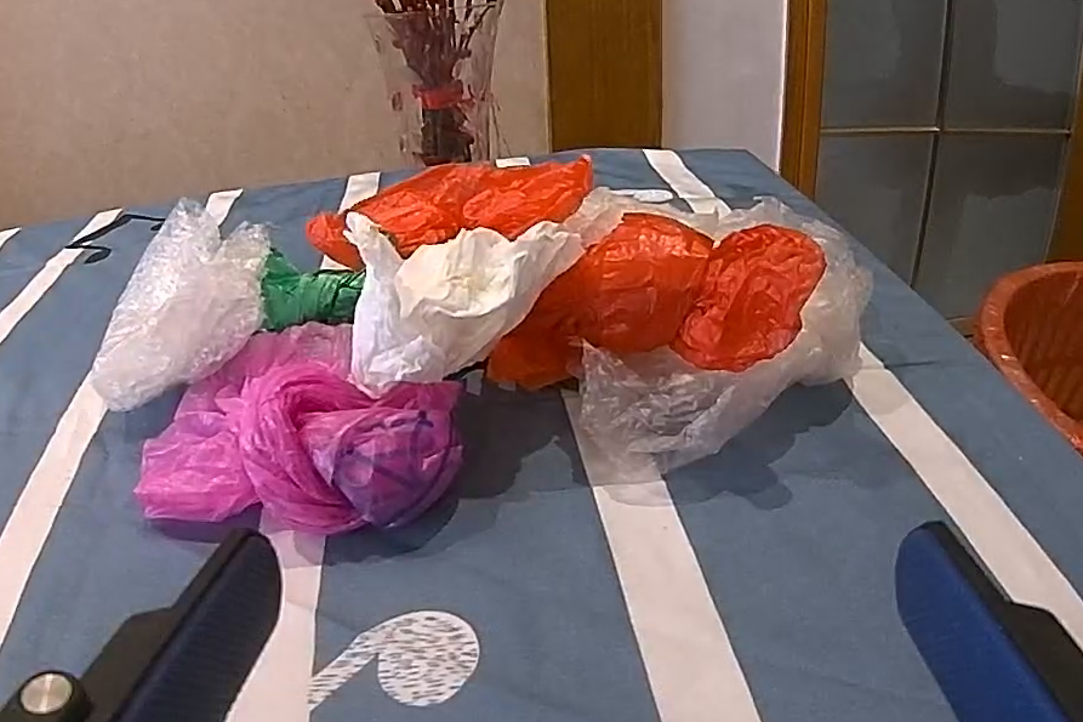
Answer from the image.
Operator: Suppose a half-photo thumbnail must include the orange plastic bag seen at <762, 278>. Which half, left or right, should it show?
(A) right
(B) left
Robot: A
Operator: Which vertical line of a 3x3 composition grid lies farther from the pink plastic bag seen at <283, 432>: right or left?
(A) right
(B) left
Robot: A
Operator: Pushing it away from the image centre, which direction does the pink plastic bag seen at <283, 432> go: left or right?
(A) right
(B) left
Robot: B
